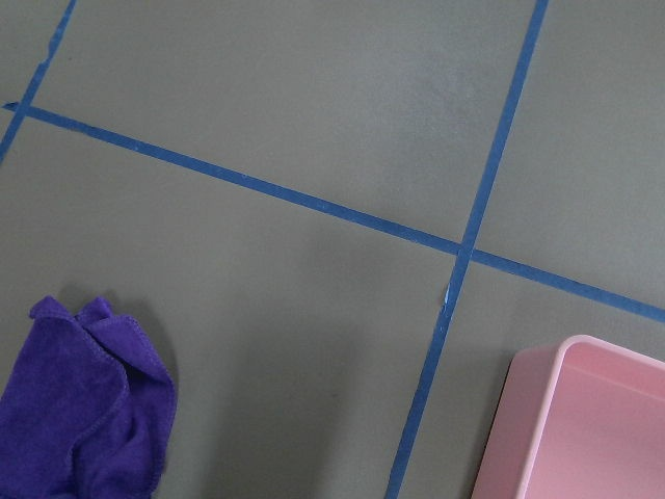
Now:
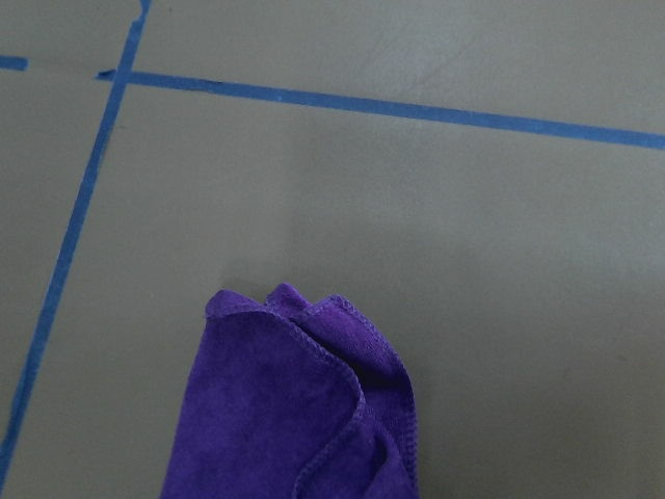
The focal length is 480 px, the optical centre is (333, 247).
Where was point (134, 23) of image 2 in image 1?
[40, 65]
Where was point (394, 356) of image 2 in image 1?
[160, 363]
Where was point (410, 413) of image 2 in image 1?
[172, 406]
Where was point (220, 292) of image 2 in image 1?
[45, 298]
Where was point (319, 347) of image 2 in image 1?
[102, 351]
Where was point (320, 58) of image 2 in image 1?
[175, 121]
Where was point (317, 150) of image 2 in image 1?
[155, 195]
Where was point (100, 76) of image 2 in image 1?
[6, 106]
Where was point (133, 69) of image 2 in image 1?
[32, 104]
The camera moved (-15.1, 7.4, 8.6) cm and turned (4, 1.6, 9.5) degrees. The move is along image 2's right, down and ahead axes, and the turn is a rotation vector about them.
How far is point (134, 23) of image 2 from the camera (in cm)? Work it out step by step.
Match in image 1: (40, 65)
Lens distortion: small
Corrected for the turn = (40, 65) rotated by (-4, -1.6, -9.5) degrees = (4, 151)
Shift in x = 4 - 134 = -130 px
Pixels from centre = 4 - 333 = -329 px
Depth = (focal length · move right - pixels from centre · move ahead) / shift = (480 · (-15.1) - (-329) · 8.6) / (-130) = (-7248 - (-2829.4)) / (-130) = -4418.6 / (-130) = 34.0 cm
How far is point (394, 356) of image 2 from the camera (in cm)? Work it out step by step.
Match in image 1: (160, 363)
Lens distortion: small
Corrected for the turn = (160, 363) rotated by (-4, -1.6, -9.5) degrees = (166, 430)
Shift in x = 166 - 394 = -228 px
Pixels from centre = 166 - 333 = -167 px
Depth = (focal length · move right - pixels from centre · move ahead) / shift = (480 · (-15.1) - (-167) · 8.6) / (-228) = (-7248 - (-1436.2)) / (-228) = -5811.8 / (-228) = 25.5 cm
